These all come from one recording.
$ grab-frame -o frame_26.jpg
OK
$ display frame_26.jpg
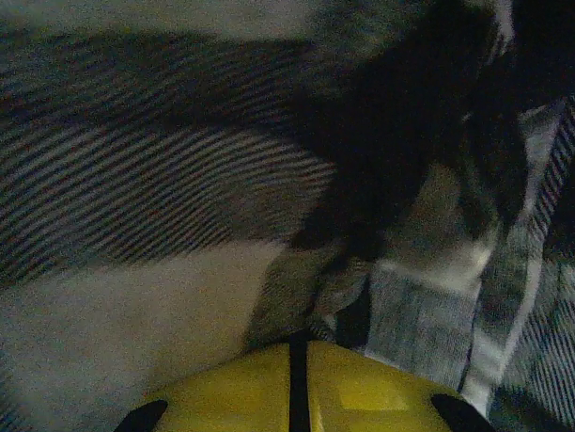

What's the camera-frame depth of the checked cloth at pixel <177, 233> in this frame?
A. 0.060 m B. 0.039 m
A.

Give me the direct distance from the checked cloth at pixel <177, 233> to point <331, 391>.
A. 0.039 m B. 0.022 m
A.

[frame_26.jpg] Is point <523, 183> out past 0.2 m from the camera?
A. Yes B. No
B.

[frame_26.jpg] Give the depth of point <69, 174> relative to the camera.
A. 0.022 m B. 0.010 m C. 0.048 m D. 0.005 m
C.

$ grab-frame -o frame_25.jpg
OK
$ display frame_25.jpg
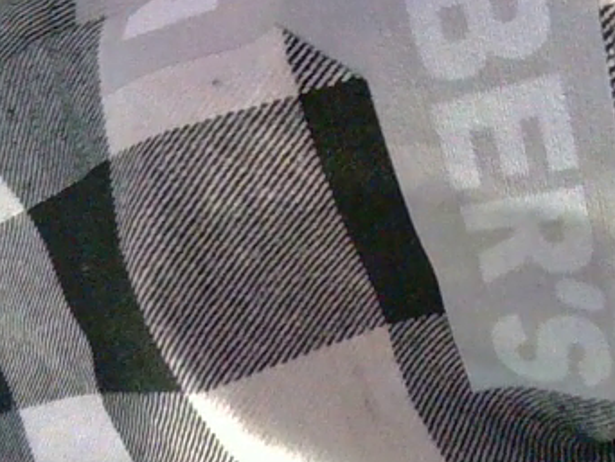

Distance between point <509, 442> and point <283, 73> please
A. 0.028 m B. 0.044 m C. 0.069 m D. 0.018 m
C.

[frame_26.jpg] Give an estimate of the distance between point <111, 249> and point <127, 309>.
0.012 m

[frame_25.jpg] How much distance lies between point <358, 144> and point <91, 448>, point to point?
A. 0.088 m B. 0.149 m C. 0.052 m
A.

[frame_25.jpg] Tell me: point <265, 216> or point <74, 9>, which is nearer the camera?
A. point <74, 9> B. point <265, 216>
B.

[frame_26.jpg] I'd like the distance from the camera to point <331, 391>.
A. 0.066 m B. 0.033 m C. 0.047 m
A.

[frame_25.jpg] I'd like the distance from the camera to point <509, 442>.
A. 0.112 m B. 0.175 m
A.

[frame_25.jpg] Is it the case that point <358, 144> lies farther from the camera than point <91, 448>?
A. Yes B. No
B.

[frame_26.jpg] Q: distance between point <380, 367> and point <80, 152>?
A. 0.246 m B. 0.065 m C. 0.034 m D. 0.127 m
B.

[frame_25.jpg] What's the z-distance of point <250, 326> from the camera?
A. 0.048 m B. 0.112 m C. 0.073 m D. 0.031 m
B.

